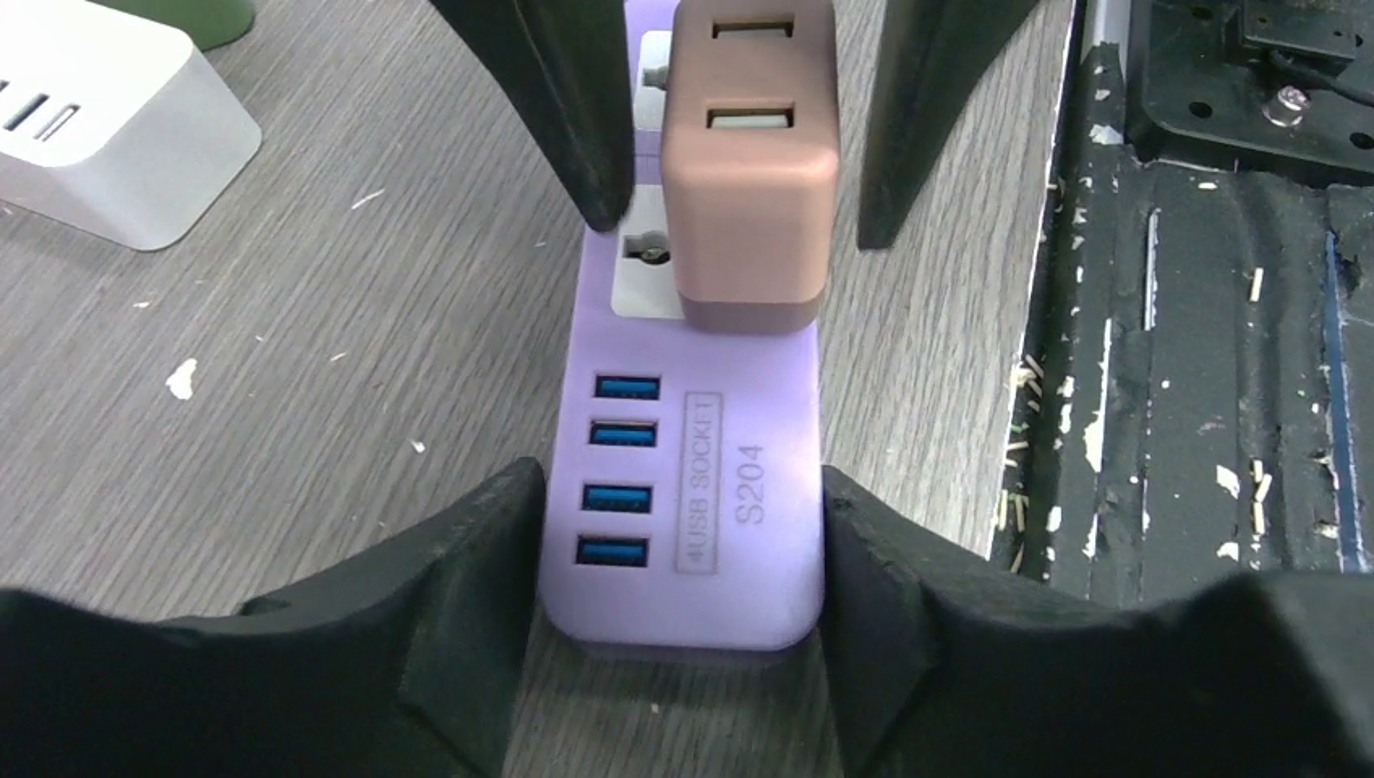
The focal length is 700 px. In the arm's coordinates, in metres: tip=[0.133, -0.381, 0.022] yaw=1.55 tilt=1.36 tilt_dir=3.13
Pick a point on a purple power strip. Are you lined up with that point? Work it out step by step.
Purple power strip: pixel (704, 582)
Spot straight below the gripper: (674, 477)
Error right in the picture ≈ 0.006 m
Error up in the picture ≈ -0.028 m
Picture right, in the arm's axes = (cos(yaw), sin(yaw)) = (cos(1.55), sin(1.55)) = (0.021, 1.000)
Picture up, in the arm's axes = (-sin(yaw), cos(yaw)) = (-1.000, 0.021)
Move = error right × picture right + error up × picture up = 0.006 × (0.021, 1.000) + (-0.028) × (-1.000, 0.021) = (0.028, 0.005) m
Goal = tip + move = (0.133, -0.381) + (0.028, 0.005) = (0.161, -0.376) m
Length of the move = √(0.028² + 0.005²) = 0.028 m
Lined up (within 0.02 m)? 0.028 ≥ 0.02, so no
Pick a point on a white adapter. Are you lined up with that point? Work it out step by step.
White adapter: pixel (130, 136)
Spot straight below the gripper: (674, 477)
Error right in the picture ≈ -0.130 m
Error up in the picture ≈ 0.075 m
Picture right, in the arm's axes = (cos(yaw), sin(yaw)) = (cos(1.55), sin(1.55)) = (0.021, 1.000)
Picture up, in the arm's axes = (-sin(yaw), cos(yaw)) = (-1.000, 0.021)
Move = error right × picture right + error up × picture up = -0.130 × (0.021, 1.000) + 0.075 × (-1.000, 0.021) = (-0.078, -0.128) m
Goal = tip + move = (0.133, -0.381) + (-0.078, -0.128) = (0.055, -0.509) m
Length of the move = √((-0.078)² + (-0.128)²) = 0.150 m
Lined up (within 0.02 m)? 0.150 ≥ 0.02, so no
